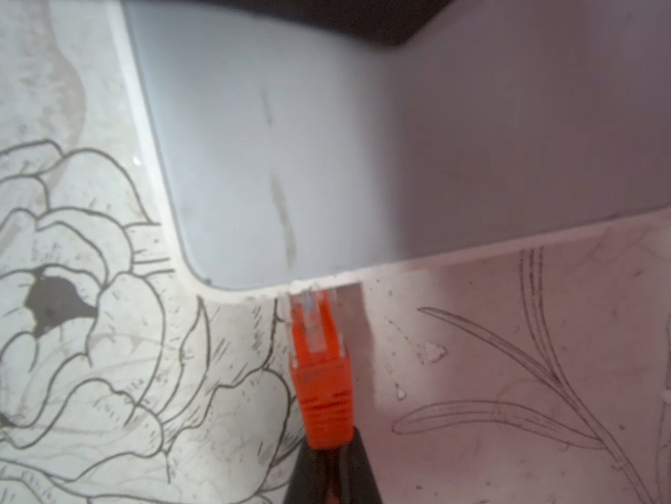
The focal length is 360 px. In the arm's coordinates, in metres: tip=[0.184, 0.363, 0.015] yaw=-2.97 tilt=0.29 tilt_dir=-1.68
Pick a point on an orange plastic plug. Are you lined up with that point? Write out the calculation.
Orange plastic plug: pixel (314, 392)
Where the gripper would land: (322, 436)
Gap right in the picture: about -0.004 m
Gap up in the picture: about 0.024 m
Picture right, in the arm's axes = (cos(yaw), sin(yaw)) = (cos(-2.97), sin(-2.97)) = (-0.985, -0.171)
Picture up, in the arm's axes = (-sin(yaw), cos(yaw)) = (0.171, -0.985)
Move = gap right * picture right + gap up * picture up = -0.004 * (-0.985, -0.171) + 0.024 * (0.171, -0.985) = (0.008, -0.023) m
New position = tip + move = (0.184, 0.363) + (0.008, -0.023) = (0.192, 0.340) m
Distance to move = sqrt(0.008^2 + (-0.023)^2) = 0.024 m
Lined up (within 0.02 m)? 0.024 >= 0.02, so no
